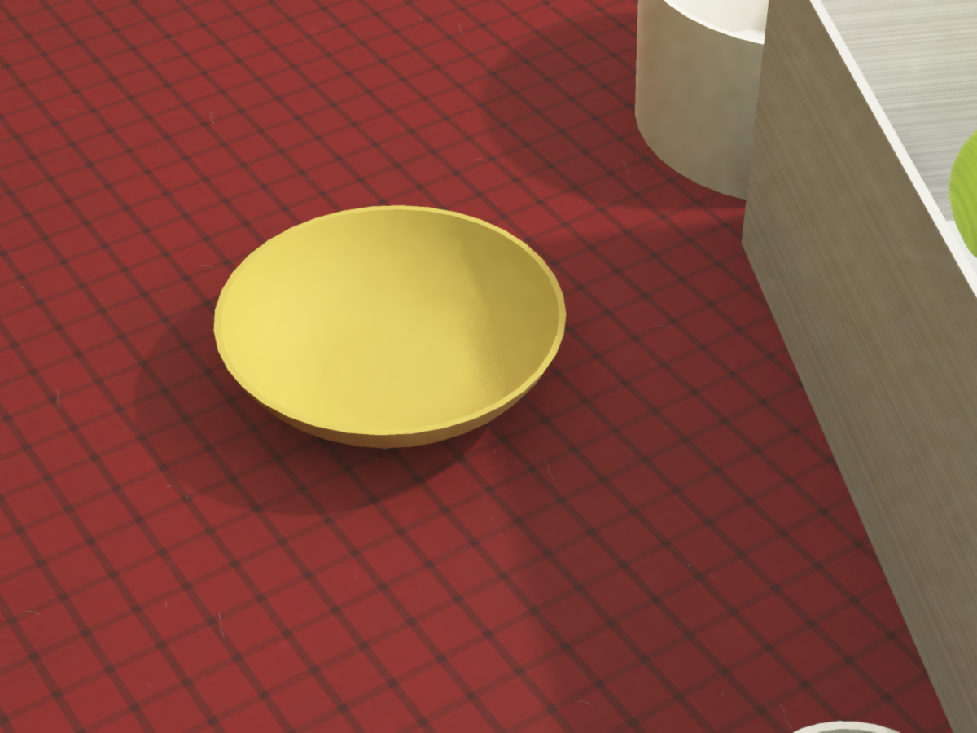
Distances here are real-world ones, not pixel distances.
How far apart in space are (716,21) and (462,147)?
17.6cm

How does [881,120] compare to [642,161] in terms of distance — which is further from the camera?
[642,161]

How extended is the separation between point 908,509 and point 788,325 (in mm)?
157

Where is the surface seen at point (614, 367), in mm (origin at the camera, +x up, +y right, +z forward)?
(-1, 58, 879)

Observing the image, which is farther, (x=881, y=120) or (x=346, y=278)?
(x=346, y=278)

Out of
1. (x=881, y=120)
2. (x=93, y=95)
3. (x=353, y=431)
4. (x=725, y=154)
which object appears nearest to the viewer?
(x=881, y=120)

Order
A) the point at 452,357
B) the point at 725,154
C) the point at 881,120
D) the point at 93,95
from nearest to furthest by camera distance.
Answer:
the point at 881,120 < the point at 452,357 < the point at 725,154 < the point at 93,95

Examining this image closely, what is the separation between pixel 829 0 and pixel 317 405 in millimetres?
293

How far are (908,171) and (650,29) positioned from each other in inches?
11.18

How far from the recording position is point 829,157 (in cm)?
79.4

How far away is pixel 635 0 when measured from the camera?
1.117 m

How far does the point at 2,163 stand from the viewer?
0.998 metres

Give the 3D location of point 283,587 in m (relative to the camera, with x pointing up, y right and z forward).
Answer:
(-0.091, -0.084, 0.780)

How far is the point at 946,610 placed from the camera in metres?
0.717

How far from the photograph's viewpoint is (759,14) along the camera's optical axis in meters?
1.080

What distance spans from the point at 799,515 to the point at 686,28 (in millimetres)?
262

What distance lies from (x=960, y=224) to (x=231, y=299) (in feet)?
1.074

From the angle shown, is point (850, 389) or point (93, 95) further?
point (93, 95)

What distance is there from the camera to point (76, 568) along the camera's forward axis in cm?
78.7

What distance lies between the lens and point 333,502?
0.815 m

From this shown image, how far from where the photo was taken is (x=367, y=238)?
0.907 metres

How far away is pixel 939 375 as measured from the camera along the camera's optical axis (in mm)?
696

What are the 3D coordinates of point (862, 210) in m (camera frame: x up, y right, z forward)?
(0.062, 0.150, 0.760)
